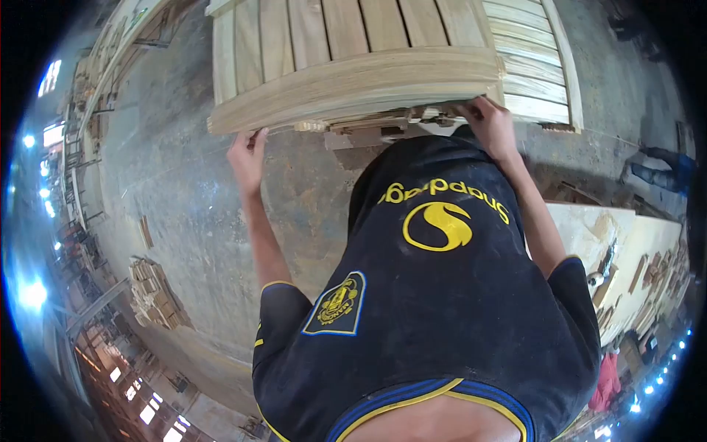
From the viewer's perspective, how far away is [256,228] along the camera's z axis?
408 millimetres

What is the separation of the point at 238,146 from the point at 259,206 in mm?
129

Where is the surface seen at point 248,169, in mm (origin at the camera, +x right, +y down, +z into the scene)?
(-211, -105, 391)

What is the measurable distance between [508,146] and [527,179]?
6.4 cm

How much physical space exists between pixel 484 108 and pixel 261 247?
47.2 centimetres

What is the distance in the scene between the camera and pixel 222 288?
208.5cm

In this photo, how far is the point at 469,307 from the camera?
0.150 m

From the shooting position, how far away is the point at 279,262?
42.3 cm

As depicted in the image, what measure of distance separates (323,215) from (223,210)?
37.43 inches

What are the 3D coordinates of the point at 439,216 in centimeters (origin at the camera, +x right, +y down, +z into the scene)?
(8.7, -0.8, 23.5)

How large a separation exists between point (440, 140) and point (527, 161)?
126.1cm

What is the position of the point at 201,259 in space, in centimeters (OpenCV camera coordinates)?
(-169.3, 38.2, 199.5)

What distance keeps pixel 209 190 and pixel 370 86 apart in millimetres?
2026

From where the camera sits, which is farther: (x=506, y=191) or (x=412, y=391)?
(x=506, y=191)

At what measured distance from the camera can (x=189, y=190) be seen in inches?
68.48

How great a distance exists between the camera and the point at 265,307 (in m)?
0.306

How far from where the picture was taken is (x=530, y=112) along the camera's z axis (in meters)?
0.360

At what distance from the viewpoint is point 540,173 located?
1.132 meters

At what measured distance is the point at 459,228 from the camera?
0.708 feet
